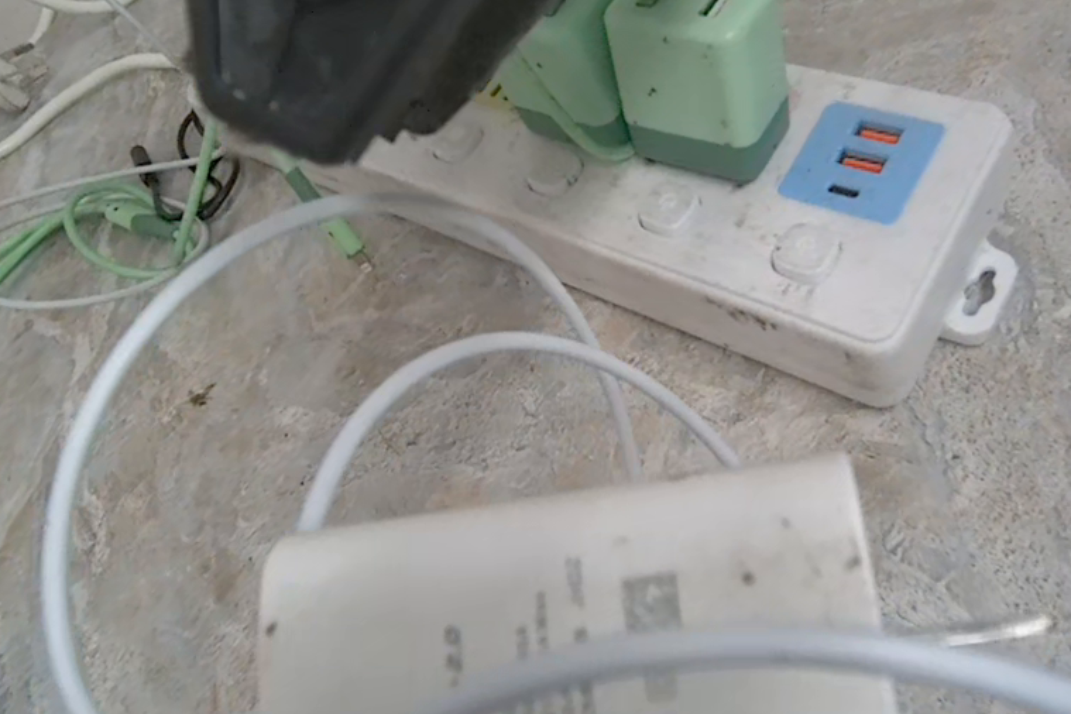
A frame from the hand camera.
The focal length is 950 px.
1. Sorting the image centre and the white power strip seen at column 817, row 268 by x descending, which comes first, the centre or the object?
The object
2. If the photo is revealed on screen with an upward wipe, which of the white power strip seen at column 817, row 268 or the blue-socket strip seen at column 864, row 157 shows up first?
The white power strip
3. To set a cup down as far from the white power strip seen at column 817, row 268 as possible, which side of the image should it go on, left or right?
Left
